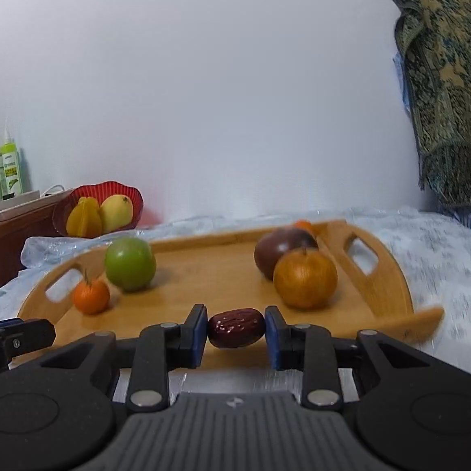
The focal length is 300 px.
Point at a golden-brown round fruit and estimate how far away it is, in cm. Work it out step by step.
Location: (305, 279)
Endpoints: (273, 279), (337, 279)
Size in pixels = 337 - 273 = 64 px
Real size ≈ 5.3 cm
Distance from the camera = focal length · real size / size in pixels = 300 · 5.3 / 64 = 24.8 cm
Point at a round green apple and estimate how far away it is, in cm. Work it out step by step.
Location: (130, 264)
Endpoints: (130, 237), (130, 291)
Size in pixels = 291 - 237 = 54 px
Real size ≈ 5.8 cm
Distance from the camera = focal length · real size / size in pixels = 300 · 5.8 / 54 = 32.2 cm
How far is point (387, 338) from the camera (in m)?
0.09
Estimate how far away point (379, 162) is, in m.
0.70
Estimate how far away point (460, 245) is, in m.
0.34
